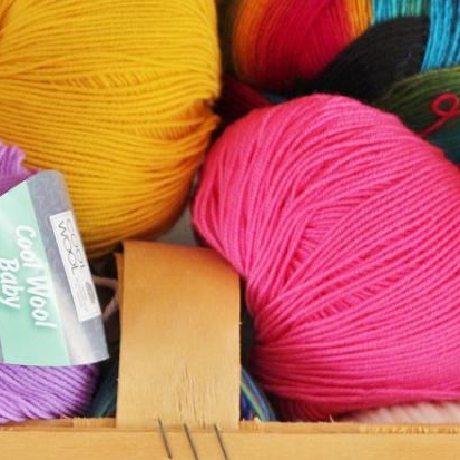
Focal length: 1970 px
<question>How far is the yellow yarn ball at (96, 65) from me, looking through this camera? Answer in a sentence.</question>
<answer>The yellow yarn ball at (96, 65) has a depth from the camera of 0.486 m.</answer>
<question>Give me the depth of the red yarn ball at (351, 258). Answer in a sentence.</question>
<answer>The depth of the red yarn ball at (351, 258) is 0.474 m.</answer>
